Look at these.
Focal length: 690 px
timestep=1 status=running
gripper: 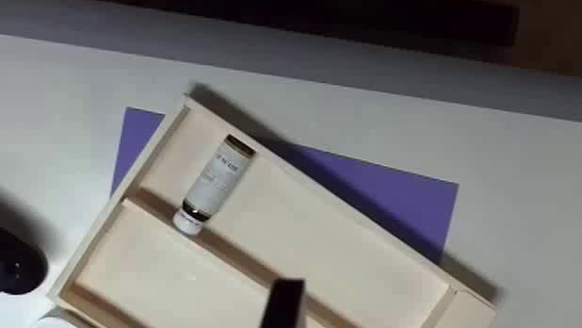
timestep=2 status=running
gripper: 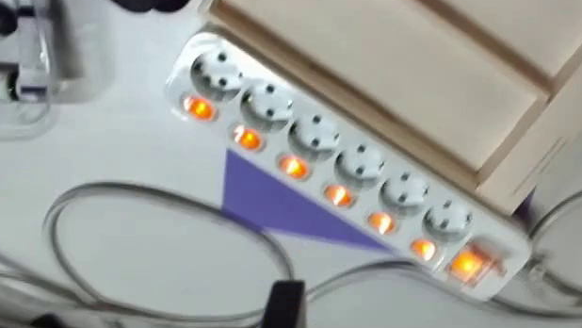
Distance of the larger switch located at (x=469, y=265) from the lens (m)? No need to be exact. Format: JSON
{"result_m": 0.55}
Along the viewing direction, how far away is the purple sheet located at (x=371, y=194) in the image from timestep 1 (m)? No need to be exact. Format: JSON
{"result_m": 0.53}
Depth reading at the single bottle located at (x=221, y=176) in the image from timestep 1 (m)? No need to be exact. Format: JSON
{"result_m": 0.51}
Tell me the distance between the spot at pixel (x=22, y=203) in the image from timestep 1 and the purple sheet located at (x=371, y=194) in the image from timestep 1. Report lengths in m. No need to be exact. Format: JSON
{"result_m": 0.26}
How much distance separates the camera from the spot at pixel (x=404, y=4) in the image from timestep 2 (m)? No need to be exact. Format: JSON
{"result_m": 0.51}
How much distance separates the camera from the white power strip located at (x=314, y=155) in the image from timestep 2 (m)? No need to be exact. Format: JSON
{"result_m": 0.54}
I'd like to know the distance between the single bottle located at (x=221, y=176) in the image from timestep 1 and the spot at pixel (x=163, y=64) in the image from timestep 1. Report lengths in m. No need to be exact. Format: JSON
{"result_m": 0.09}
